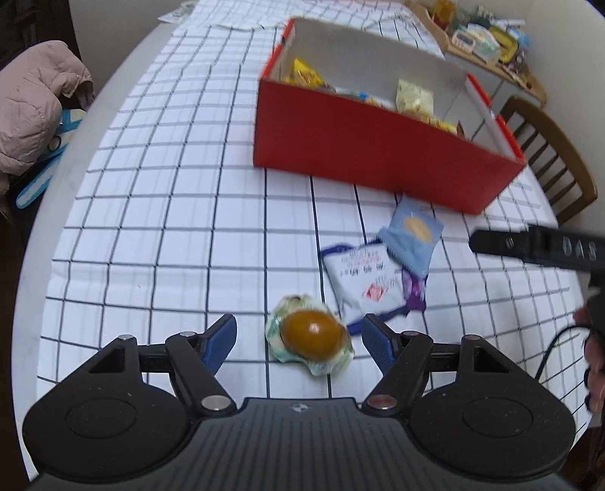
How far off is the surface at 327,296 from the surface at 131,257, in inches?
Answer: Approximately 7.0 in
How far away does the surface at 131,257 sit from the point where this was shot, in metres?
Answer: Approximately 0.222 m
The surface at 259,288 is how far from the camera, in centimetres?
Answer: Approximately 23.1 cm
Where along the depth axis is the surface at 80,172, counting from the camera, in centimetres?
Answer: Approximately 25.3 cm
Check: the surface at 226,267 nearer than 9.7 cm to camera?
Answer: No
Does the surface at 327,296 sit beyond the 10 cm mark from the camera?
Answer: Yes
